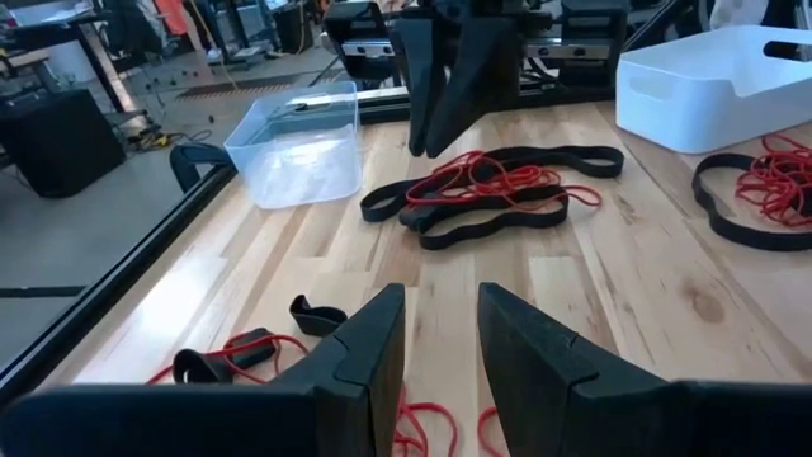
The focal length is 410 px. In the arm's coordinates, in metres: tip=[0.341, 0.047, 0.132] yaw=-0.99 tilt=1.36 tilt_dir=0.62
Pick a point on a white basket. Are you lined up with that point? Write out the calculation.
White basket: pixel (708, 94)
Going straight down, the gripper lands: below the picture
Offset right in the picture ≈ 0.265 m
Offset up in the picture ≈ 0.313 m
Picture right, in the arm's axes = (cos(yaw), sin(yaw)) = (cos(-0.99), sin(-0.99)) = (0.549, -0.836)
Picture up, in the arm's axes = (-sin(yaw), cos(yaw)) = (0.836, 0.549)
Move = offset right * picture right + offset up * picture up = 0.265 * (0.549, -0.836) + 0.313 * (0.836, 0.549) = (0.407, -0.050) m
New position = tip + move = (0.341, 0.047) + (0.407, -0.050) = (0.748, -0.003) m
Distance to move = sqrt(0.407^2 + (-0.050)^2) = 0.410 m
Lined up (within 0.02 m)? 0.410 >= 0.02, so no
